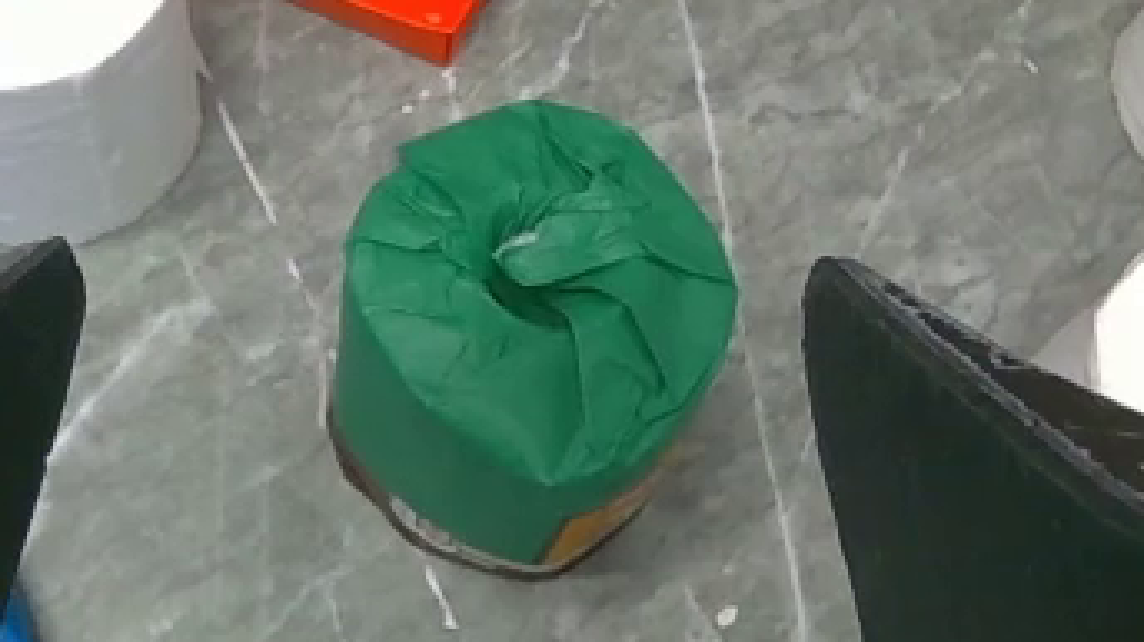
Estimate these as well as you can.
Pushing the white paper towel roll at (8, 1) rightward: does that bring it nearer the image centre?
yes
In a NumPy image array indexed as img[row, col] with row 0 at the top, is the row index of the white paper towel roll larger than that of the green canister?
no
If a person described the white paper towel roll as being to the left of the green canister here, did they get it right?
yes
